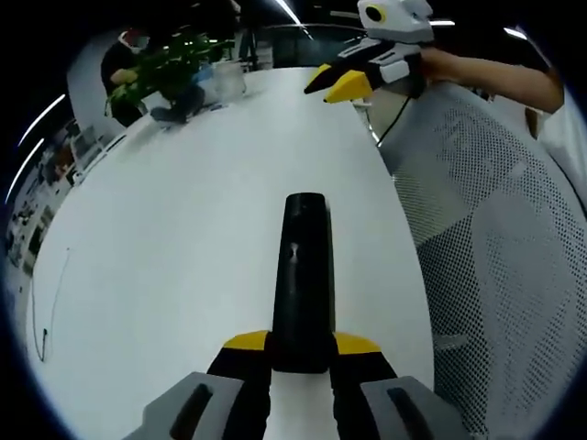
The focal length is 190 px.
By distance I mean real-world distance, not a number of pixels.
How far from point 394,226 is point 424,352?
123 mm

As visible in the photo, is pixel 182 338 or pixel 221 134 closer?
pixel 182 338

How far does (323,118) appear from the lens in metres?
0.335

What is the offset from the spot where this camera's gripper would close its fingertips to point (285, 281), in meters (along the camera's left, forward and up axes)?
(0.010, 0.005, 0.019)

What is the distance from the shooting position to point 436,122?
0.168 meters

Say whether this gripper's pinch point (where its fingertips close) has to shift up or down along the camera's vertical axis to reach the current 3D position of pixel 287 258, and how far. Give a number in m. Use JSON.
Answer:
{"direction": "up", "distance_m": 0.034}

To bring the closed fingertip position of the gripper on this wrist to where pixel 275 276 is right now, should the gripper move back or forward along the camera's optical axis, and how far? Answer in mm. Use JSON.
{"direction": "forward", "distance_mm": 32}

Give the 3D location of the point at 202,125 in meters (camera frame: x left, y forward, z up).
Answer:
(0.243, 0.360, 0.264)

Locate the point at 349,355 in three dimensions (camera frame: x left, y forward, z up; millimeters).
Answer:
(-21, 78, -56)

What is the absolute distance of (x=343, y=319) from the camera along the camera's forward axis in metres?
0.135

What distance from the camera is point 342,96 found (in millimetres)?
148

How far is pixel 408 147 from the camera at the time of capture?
0.214 meters

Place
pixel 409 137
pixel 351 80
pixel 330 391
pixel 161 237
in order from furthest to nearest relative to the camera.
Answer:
pixel 409 137 → pixel 161 237 → pixel 351 80 → pixel 330 391

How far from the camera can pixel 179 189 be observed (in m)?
0.225

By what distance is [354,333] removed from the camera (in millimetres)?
128

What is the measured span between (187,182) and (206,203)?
6.8 centimetres

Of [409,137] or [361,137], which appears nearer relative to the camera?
[409,137]

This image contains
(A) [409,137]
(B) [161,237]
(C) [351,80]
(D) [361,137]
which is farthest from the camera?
(D) [361,137]

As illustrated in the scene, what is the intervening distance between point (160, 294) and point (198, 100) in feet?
1.756

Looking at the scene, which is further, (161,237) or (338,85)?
(161,237)

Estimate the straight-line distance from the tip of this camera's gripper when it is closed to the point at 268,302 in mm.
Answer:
32

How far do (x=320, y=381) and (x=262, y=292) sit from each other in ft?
0.271

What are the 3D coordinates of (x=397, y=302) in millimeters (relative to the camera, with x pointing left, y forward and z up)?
(-76, 139, -54)

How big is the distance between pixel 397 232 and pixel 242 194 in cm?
17.2

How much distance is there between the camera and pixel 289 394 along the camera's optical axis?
0.337ft

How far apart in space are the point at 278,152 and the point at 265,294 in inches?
7.92

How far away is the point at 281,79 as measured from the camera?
2.128ft
